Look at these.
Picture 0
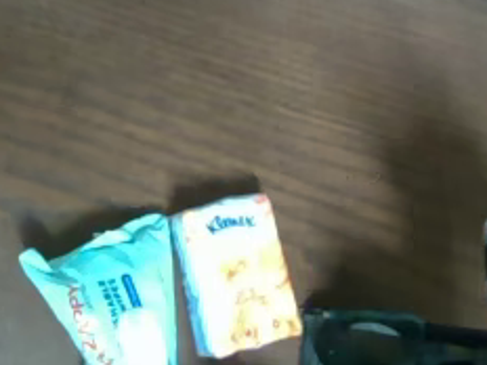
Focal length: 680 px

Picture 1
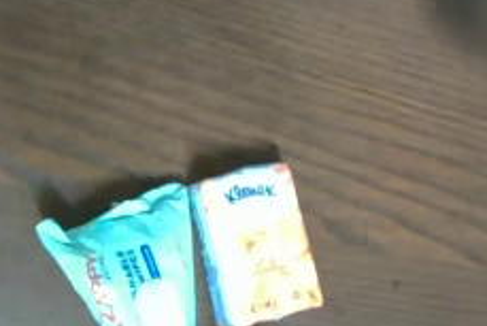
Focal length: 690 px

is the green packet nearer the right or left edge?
left
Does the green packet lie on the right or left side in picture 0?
left
